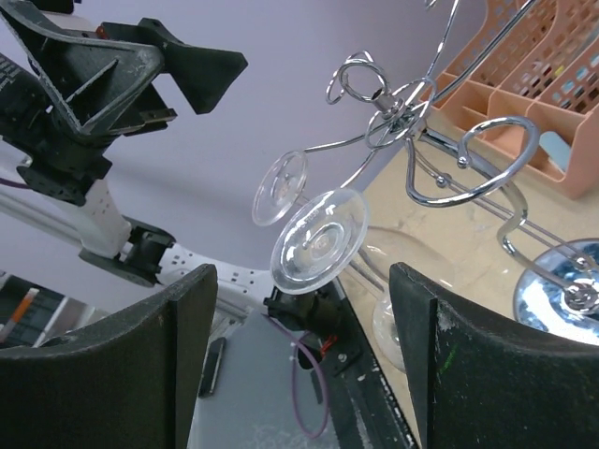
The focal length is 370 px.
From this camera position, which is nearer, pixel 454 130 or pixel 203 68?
pixel 203 68

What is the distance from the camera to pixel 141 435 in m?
0.082

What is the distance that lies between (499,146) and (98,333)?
0.599 metres

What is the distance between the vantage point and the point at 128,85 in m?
0.245

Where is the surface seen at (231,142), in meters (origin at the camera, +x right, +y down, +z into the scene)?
(-0.161, -0.189, 0.797)

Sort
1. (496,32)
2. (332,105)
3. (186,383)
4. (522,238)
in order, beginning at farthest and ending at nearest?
(332,105) → (496,32) → (522,238) → (186,383)

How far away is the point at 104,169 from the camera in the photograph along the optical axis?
1.386 feet

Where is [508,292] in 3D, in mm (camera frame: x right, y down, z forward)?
(256, 79, 460)

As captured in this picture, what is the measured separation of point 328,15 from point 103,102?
0.576m

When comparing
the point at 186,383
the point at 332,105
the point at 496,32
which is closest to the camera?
the point at 186,383

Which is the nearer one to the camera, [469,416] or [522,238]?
[469,416]

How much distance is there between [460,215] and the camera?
58.5 cm

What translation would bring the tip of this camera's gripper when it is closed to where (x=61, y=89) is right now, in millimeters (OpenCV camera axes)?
(-169, -114, 103)

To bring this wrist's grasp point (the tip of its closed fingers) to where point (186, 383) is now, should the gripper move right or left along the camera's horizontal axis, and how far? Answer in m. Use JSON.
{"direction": "left", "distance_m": 0.035}

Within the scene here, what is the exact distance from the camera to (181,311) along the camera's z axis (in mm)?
105

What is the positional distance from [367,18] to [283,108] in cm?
23.8

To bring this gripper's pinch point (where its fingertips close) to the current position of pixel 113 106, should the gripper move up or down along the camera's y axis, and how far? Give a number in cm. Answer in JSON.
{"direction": "up", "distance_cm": 10.1}

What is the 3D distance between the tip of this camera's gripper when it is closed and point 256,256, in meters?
0.827

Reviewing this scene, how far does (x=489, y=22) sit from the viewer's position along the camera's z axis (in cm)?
62.9

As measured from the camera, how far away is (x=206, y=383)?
93.3 cm

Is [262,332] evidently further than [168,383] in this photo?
Yes

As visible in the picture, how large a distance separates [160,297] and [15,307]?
4.190ft

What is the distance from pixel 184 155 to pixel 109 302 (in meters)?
0.579

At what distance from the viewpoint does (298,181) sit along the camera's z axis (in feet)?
0.940

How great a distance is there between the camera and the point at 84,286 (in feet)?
3.439

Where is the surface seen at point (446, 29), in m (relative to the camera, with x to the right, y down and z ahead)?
(0.283, -0.402, 0.729)

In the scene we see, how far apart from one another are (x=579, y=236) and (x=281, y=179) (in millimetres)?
366
